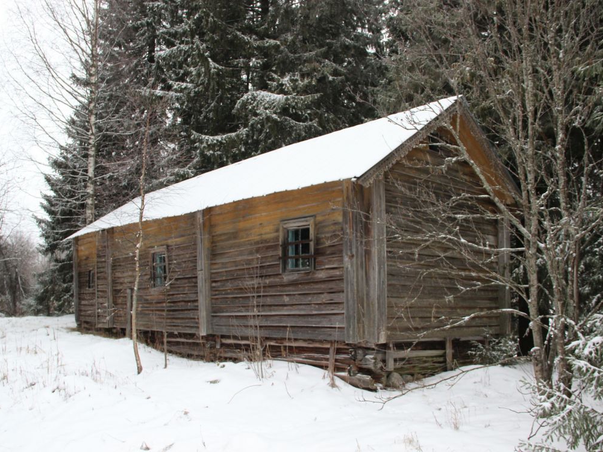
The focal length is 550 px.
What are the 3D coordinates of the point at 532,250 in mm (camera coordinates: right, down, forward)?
(2669, 278, 6319)

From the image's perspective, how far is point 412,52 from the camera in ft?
32.6

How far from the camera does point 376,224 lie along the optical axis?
997 centimetres

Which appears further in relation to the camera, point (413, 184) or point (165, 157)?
point (165, 157)

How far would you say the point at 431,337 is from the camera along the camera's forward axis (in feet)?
36.4

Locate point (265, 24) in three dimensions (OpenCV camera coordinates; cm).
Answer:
(-166, -922, 2502)

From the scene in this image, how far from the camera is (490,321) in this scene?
1279 cm

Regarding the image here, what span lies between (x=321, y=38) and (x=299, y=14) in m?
1.57

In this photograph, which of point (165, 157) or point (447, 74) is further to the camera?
point (165, 157)

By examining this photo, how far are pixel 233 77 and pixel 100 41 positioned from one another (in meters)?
5.90

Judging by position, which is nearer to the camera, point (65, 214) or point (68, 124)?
point (68, 124)

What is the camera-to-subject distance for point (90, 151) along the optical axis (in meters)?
22.0

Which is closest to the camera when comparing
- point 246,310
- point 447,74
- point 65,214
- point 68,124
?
point 447,74

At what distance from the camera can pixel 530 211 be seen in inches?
283

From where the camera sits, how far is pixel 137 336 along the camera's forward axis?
1658 cm

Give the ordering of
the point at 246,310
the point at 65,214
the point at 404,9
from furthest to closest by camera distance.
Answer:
the point at 65,214 → the point at 404,9 → the point at 246,310

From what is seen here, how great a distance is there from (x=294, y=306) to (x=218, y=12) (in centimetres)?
1803

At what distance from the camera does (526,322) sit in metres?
14.9

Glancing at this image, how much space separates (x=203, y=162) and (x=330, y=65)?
7058mm

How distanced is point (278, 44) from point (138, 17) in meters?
8.15

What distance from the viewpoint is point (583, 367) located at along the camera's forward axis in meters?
5.43

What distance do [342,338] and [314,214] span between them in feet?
8.11

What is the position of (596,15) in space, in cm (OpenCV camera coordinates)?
(518, -370, 963)
